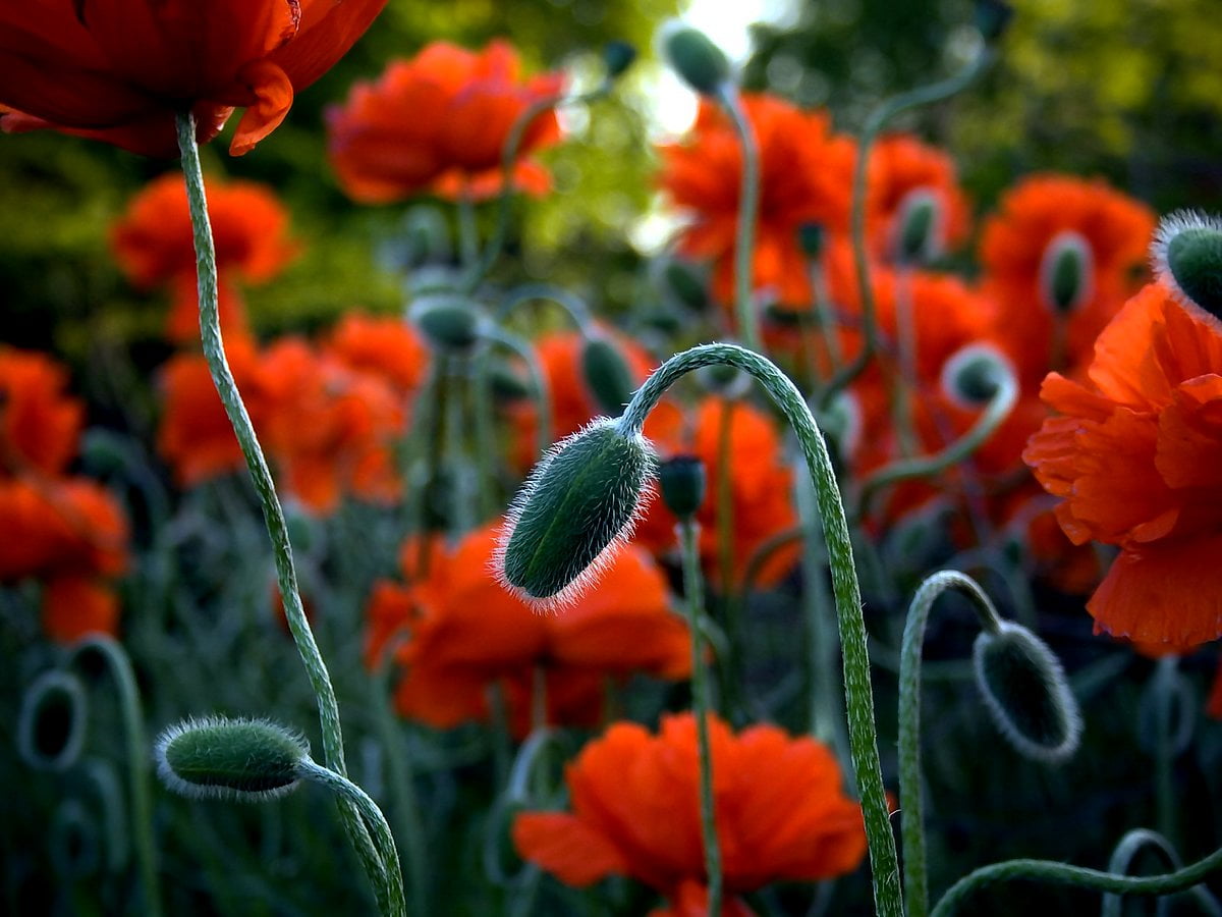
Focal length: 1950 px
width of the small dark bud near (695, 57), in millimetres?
15mm

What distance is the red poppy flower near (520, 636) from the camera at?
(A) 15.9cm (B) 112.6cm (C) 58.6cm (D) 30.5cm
C

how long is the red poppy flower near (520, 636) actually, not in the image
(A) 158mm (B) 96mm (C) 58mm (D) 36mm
B

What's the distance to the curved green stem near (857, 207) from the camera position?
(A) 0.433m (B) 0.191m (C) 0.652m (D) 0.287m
C

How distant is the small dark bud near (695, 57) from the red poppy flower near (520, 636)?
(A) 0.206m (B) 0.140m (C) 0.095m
A

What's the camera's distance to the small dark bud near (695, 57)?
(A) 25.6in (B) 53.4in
A

